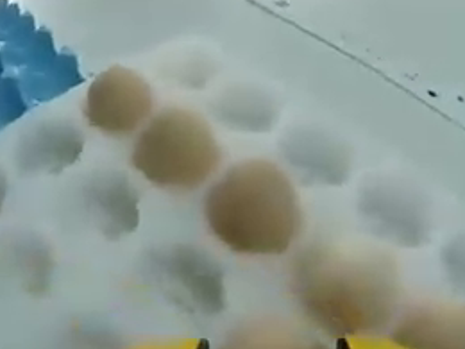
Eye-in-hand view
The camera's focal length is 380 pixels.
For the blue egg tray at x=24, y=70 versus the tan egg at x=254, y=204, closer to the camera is the tan egg.
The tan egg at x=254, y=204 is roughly 4.1 cm across.
